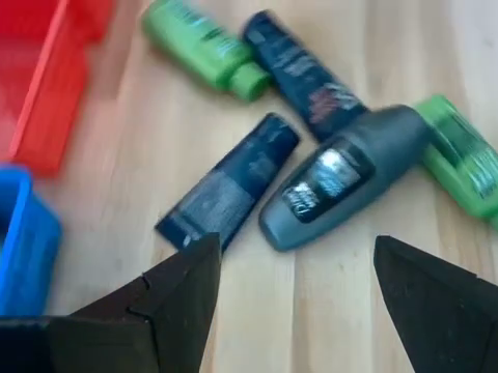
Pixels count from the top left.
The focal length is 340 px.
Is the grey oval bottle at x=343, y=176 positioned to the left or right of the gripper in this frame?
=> right
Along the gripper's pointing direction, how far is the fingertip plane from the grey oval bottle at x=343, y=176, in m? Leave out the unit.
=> 0.083
